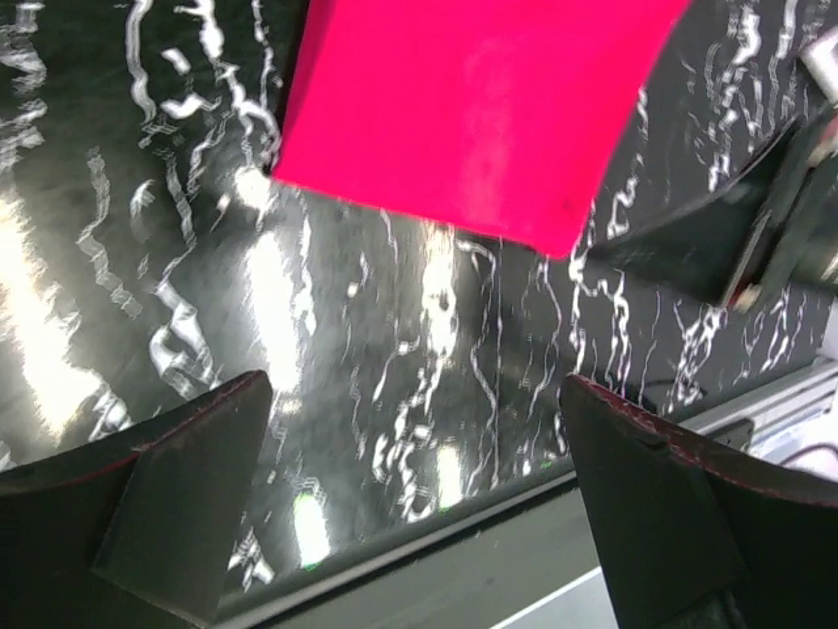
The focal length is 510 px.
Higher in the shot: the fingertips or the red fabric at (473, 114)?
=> The red fabric at (473, 114).
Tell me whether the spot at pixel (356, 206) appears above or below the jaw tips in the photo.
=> Above.
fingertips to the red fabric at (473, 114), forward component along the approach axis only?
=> 19.8 cm.
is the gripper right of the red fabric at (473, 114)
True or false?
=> False.
